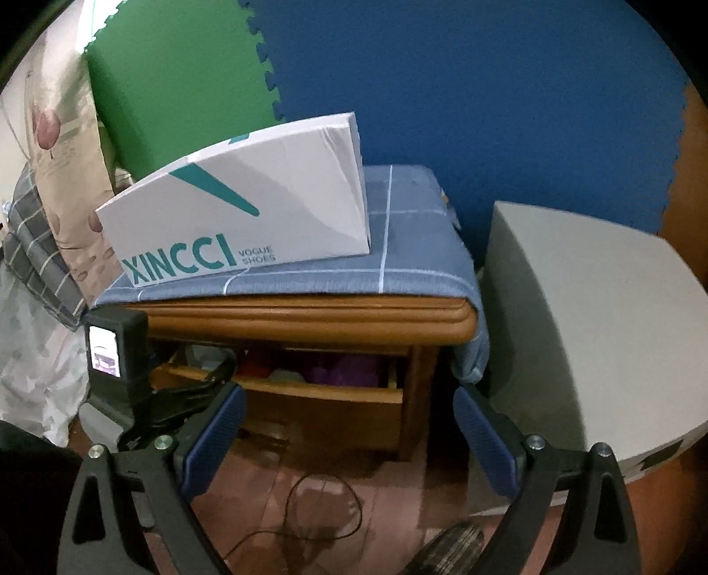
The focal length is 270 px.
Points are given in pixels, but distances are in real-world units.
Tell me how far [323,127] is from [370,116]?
0.360 m

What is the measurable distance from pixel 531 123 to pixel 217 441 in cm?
60.6

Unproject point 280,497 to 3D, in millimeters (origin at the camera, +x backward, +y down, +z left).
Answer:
(-450, 457, 161)

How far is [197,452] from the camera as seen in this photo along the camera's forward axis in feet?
0.196

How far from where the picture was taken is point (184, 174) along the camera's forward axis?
17.8cm

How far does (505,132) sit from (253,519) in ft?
3.125

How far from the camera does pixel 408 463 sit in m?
0.478

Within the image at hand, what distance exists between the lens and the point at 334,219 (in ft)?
0.697

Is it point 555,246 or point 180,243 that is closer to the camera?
point 180,243

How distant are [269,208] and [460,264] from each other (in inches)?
6.31

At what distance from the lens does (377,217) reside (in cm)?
29.4

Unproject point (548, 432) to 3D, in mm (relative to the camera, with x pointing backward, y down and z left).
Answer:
(-166, 122, -170)

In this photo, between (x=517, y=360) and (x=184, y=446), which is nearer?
(x=184, y=446)

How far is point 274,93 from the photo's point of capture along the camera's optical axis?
45.0cm

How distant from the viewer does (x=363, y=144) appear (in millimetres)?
494

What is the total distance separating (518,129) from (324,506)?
84.7 centimetres

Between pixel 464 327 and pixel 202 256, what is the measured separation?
0.779ft

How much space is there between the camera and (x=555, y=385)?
6.81 inches

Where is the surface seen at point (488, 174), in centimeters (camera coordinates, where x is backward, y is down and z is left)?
(-46.6, -23.1, -26.9)

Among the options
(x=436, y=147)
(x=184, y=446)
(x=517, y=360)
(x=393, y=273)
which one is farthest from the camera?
(x=436, y=147)

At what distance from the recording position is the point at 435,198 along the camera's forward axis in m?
0.325

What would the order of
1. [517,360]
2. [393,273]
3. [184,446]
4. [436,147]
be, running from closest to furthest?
[184,446] → [393,273] → [517,360] → [436,147]

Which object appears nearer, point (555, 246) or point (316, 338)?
point (316, 338)
